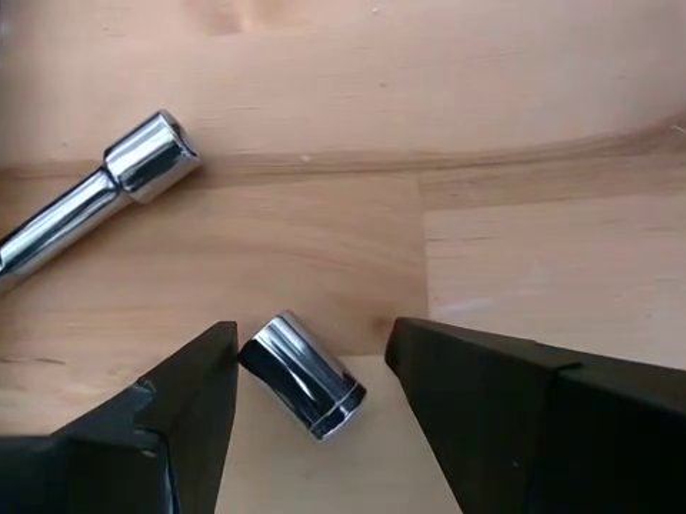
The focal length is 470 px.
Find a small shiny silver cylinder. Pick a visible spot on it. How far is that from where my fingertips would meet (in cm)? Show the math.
Where the fingertips would meet: at (318, 342), depth ≈ 11.0 cm
Small shiny silver cylinder: at (320, 393), depth ≈ 10.4 cm
Forward = object depth − fingertip depth = 10.4 − 11.0 = -0.6 cm
Right of the fingertips ≈ 0.0 cm
Down from the fingertips ≈ 1.0 cm
Distance = √(forward² + right² + down²) = √((-0.6)² + 0.0² + 1.0²) = 1.2 cm
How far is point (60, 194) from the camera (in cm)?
12.3
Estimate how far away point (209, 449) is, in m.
0.080
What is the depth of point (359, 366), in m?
0.110
